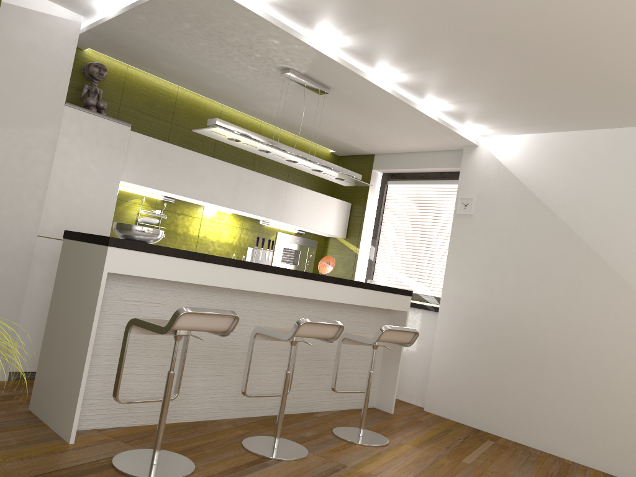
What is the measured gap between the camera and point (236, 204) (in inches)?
215

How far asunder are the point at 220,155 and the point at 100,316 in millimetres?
2775

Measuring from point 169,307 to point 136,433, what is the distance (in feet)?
2.56

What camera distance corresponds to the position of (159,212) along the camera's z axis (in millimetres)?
5156

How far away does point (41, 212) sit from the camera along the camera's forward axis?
4051mm

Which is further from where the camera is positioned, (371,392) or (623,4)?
(371,392)

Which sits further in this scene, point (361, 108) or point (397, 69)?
point (361, 108)

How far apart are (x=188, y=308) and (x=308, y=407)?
2211 millimetres

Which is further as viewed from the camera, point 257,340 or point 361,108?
point 361,108

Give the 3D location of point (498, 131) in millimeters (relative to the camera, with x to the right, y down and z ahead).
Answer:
(1710, -1010, 5221)

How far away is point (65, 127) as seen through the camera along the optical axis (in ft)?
13.6

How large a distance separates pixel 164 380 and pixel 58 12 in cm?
277

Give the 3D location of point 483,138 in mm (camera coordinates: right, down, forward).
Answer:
(1639, -987, 5455)

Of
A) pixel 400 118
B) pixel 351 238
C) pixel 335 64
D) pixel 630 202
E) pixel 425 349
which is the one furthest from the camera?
pixel 351 238

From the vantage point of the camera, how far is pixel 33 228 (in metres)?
4.01

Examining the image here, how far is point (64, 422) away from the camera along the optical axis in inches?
120

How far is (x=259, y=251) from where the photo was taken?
234 inches

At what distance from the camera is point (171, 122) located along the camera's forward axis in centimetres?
526

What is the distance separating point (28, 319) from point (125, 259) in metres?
1.47

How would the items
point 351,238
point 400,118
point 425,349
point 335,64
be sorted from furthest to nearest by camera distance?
point 351,238 → point 425,349 → point 400,118 → point 335,64

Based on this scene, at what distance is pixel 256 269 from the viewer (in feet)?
12.4

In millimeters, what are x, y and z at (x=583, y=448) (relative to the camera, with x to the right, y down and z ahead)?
(2105, 1662, 4367)

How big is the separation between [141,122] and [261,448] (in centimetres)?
314
